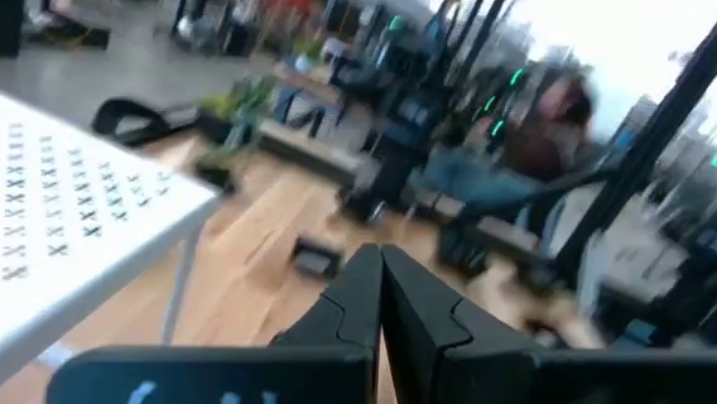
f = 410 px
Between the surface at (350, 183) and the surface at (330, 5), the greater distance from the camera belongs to the surface at (330, 5).
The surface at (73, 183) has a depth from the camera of 171 mm.
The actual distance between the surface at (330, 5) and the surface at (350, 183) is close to 3764 mm.
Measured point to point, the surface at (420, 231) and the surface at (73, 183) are 602 mm apart.
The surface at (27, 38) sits 3303 mm from the camera.
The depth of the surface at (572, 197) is 734 mm.
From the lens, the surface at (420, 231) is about 723 mm away.
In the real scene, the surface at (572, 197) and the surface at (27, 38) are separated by 4301 mm, point to point.
